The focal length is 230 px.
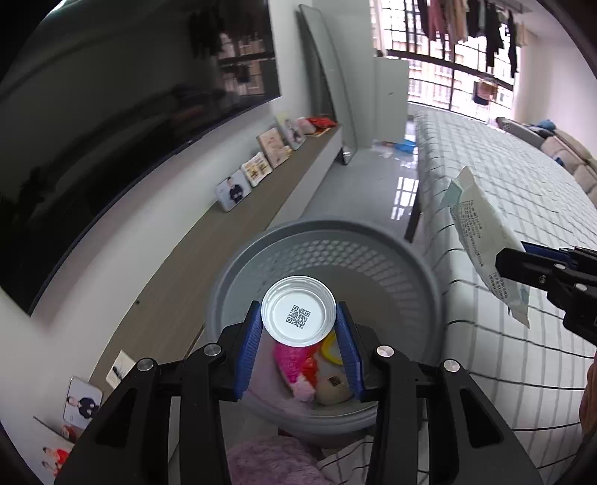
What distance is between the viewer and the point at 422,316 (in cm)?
23.2

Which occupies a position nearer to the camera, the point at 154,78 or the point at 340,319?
the point at 340,319

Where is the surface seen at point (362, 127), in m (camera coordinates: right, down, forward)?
(0.639, -1.199, 1.968)

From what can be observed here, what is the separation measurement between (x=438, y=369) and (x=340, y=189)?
5.310 feet

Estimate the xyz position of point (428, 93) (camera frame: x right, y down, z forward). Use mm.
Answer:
(2111, -2523, 2620)

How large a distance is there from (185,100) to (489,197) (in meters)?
0.852

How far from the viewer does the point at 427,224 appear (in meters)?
0.328

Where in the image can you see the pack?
(481, 231)

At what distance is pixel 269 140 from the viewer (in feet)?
3.546

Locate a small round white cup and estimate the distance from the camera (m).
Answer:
(298, 315), 0.123 m

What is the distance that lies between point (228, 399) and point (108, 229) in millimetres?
722

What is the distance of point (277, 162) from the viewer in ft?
3.726

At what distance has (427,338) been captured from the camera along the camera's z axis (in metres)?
0.202

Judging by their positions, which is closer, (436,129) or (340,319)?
(340,319)

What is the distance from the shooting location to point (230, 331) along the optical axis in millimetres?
94

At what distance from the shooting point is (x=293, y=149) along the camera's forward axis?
126.0 centimetres

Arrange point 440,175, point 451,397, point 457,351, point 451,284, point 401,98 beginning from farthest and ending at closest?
1. point 401,98
2. point 440,175
3. point 451,284
4. point 457,351
5. point 451,397

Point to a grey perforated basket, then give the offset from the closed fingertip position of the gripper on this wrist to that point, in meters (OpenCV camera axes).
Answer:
[373, 254], offset (0.106, -0.028, 0.179)

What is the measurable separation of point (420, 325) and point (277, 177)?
97.2cm

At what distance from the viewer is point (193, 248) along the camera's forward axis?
2.560ft
